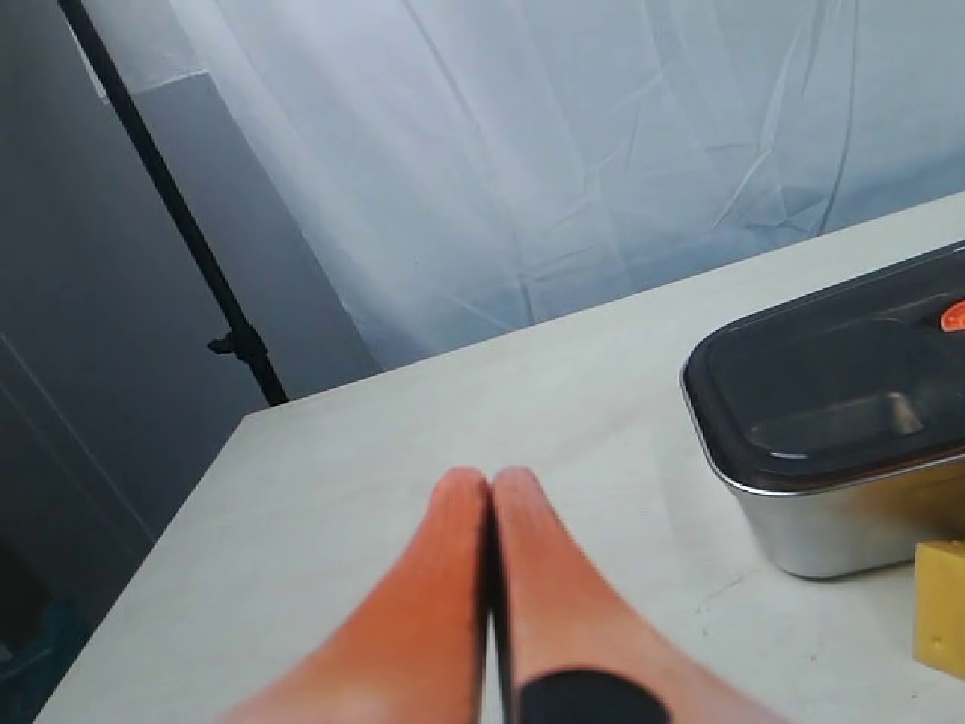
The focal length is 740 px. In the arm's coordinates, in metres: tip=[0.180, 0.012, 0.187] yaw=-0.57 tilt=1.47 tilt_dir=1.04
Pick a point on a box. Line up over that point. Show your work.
Box: at (845, 522)
Going straight down, the gripper lands: below the image
Error right in the image ≈ 0.100 m
Error up in the image ≈ 0.154 m
Image right, in the arm's axes = (cos(yaw), sin(yaw)) = (cos(-0.57), sin(-0.57)) = (0.842, -0.540)
Image up, in the arm's axes = (-sin(yaw), cos(yaw)) = (0.540, 0.842)
Move = error right * image right + error up * image up = 0.100 * (0.842, -0.540) + 0.154 * (0.540, 0.842) = (0.167, 0.076) m
Goal = tip + move = (0.180, 0.012) + (0.167, 0.076) = (0.347, 0.088) m
Distance to move = sqrt(0.167^2 + 0.076^2) = 0.183 m
Lined up to begin with (within 0.02 m)? 0.183 >= 0.02, so no
